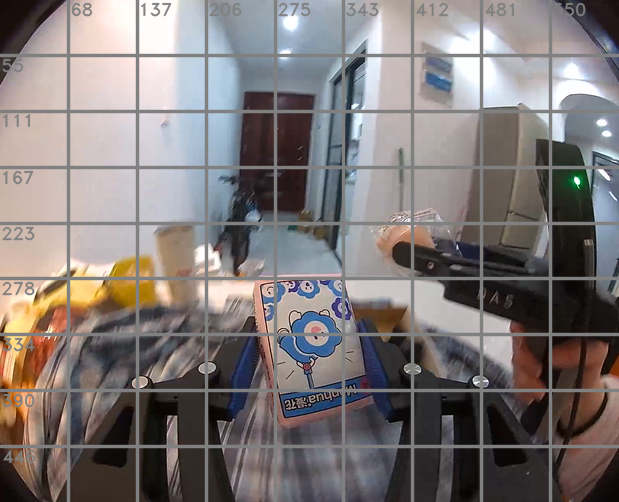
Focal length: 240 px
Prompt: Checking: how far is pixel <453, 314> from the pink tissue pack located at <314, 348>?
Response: around 0.55 meters

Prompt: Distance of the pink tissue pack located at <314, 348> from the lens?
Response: around 0.10 meters

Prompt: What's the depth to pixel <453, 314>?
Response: around 0.50 meters

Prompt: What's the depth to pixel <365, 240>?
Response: around 1.66 meters

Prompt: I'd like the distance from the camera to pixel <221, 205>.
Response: around 2.73 meters

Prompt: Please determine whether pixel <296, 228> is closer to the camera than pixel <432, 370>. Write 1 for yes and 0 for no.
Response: 0

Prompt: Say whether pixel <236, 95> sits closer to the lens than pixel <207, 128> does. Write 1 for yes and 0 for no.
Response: 0

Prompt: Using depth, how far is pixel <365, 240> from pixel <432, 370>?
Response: around 1.40 meters

